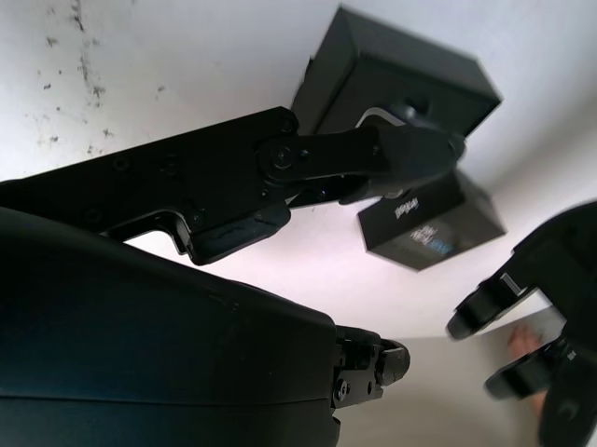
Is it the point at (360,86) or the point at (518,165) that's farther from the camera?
The point at (518,165).
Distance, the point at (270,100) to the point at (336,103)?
5.6 centimetres.
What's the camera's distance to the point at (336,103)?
16.7 centimetres.
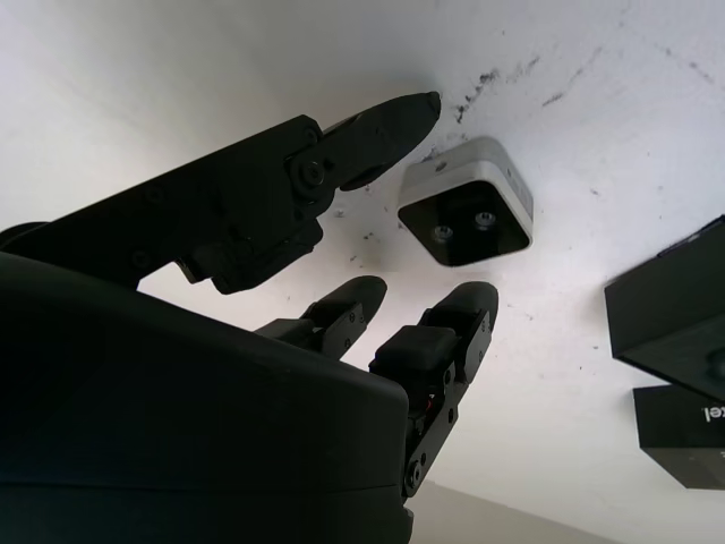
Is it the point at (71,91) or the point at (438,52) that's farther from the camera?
The point at (71,91).
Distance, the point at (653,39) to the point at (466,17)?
5.2 centimetres.
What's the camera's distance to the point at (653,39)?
12.3 centimetres.
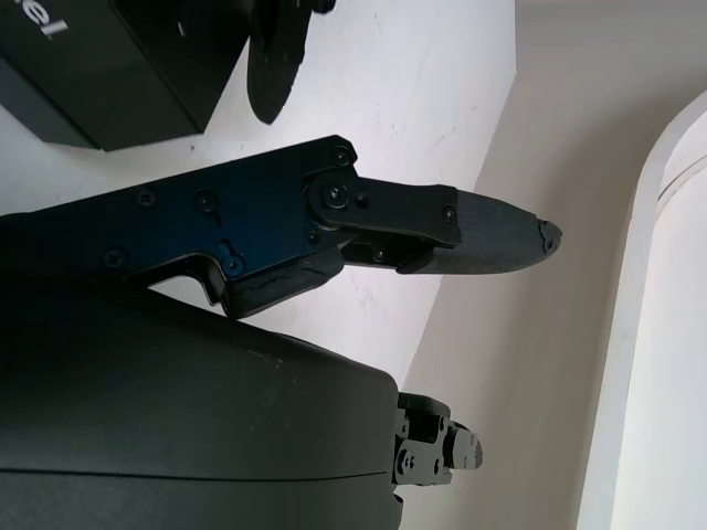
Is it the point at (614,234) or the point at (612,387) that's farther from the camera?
The point at (614,234).
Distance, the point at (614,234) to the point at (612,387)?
34.0 centimetres.
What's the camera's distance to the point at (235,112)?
25.5 centimetres.
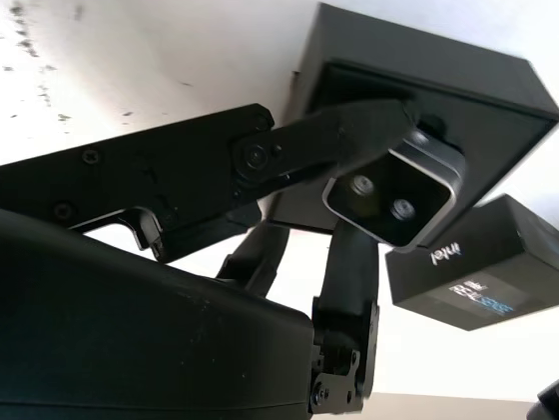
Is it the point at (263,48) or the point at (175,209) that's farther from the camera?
The point at (263,48).
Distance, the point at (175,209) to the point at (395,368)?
51.1 centimetres.
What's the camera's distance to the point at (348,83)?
11.3 centimetres.
